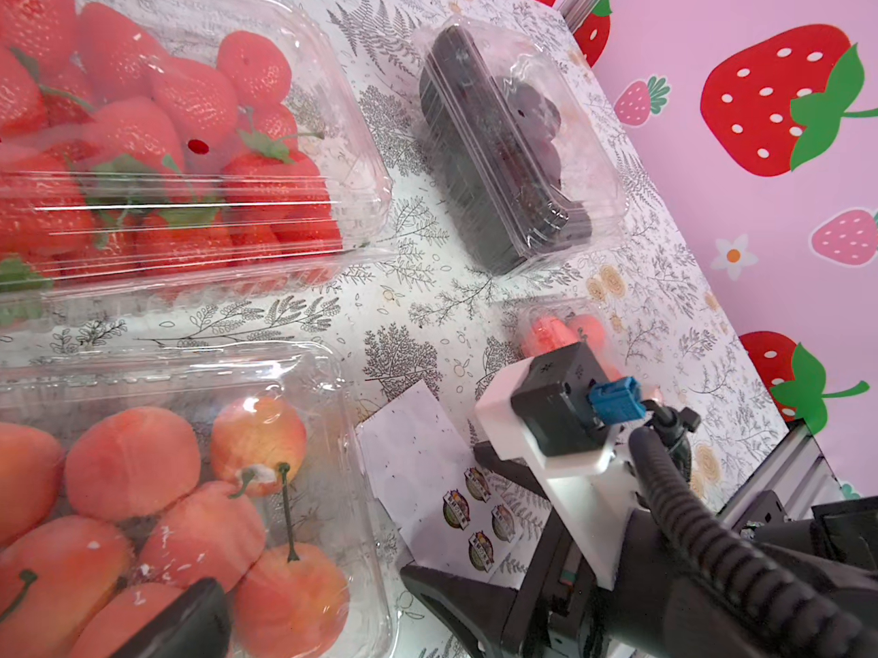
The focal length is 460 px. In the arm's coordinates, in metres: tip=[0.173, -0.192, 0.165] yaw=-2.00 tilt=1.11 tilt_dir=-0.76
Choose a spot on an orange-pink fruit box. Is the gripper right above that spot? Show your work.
Orange-pink fruit box: at (99, 512)
Going straight down, the gripper lands at: (297, 610)
Offset right in the image ≈ -0.072 m
Offset up in the image ≈ 0.028 m
Image right, in the arm's axes = (cos(yaw), sin(yaw)) = (cos(-2.00), sin(-2.00)) = (-0.416, -0.909)
Image up, in the arm's axes = (-sin(yaw), cos(yaw)) = (0.909, -0.416)
Move = offset right * image right + offset up * image up = -0.072 * (-0.416, -0.909) + 0.028 * (0.909, -0.416) = (0.055, 0.054) m
New position = tip + move = (0.173, -0.192) + (0.055, 0.054) = (0.228, -0.138) m
Length of the move = sqrt(0.055^2 + 0.054^2) = 0.077 m
Lined up (within 0.02 m)? 0.077 >= 0.02, so no
